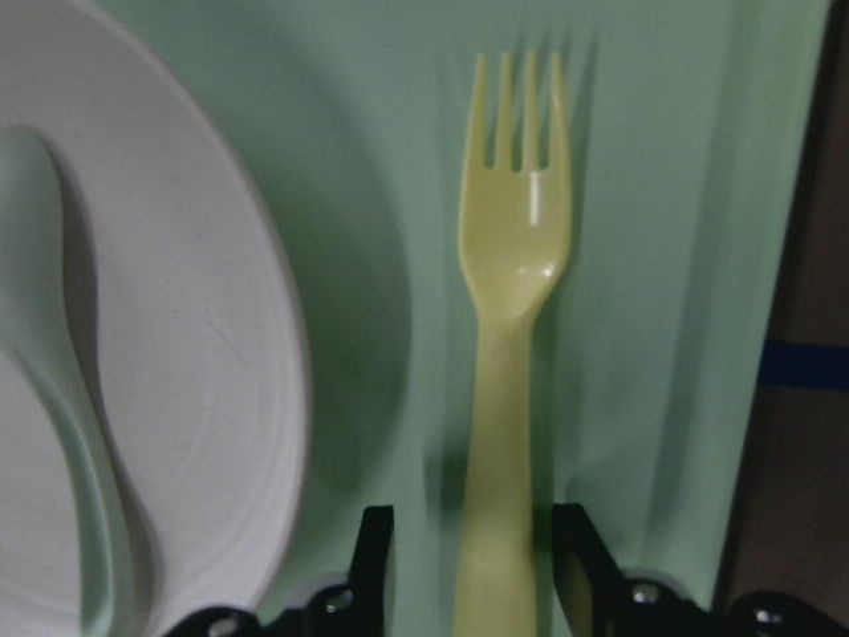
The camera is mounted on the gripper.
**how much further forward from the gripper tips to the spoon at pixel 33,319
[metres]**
About 0.013 m.

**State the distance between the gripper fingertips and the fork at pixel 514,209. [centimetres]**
About 8.6 cm.

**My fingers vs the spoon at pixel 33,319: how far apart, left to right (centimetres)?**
Left 12.0 cm.

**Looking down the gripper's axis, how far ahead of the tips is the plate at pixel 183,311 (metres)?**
About 0.013 m.

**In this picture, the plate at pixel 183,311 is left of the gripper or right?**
Left.

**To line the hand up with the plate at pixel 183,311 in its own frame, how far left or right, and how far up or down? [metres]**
Left 0.078 m, then up 0.059 m.

